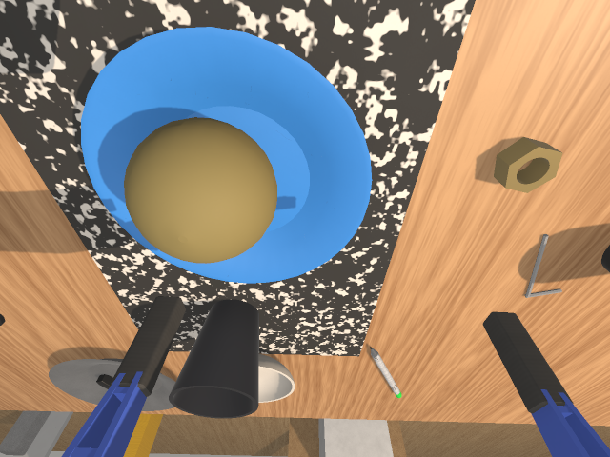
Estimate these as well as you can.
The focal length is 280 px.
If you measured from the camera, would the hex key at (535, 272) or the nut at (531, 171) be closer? the nut
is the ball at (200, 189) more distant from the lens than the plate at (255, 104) nope
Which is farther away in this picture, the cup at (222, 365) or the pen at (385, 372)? the pen
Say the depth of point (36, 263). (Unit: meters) 0.225 m
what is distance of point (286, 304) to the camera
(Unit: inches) 10.1 in
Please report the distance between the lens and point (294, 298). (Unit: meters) 0.251 m
